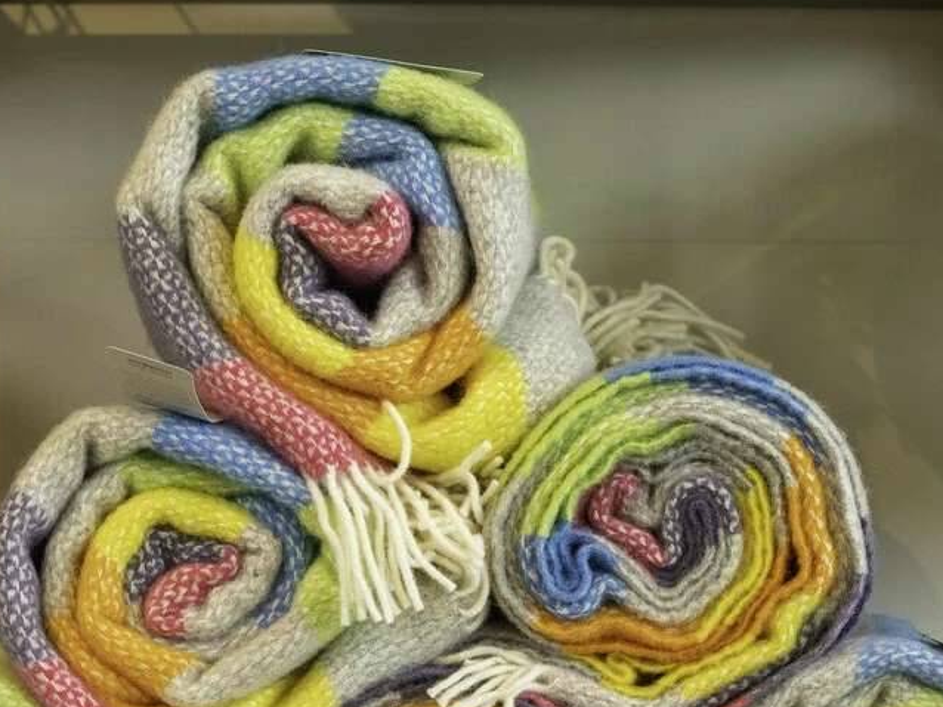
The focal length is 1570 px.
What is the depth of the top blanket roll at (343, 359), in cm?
87.4
